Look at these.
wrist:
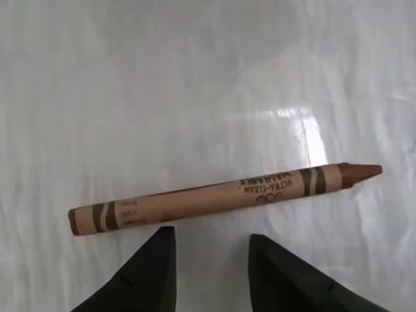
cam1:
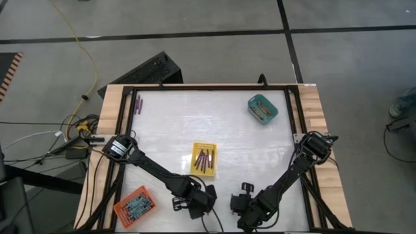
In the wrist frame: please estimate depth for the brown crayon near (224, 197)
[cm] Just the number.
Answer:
10.8
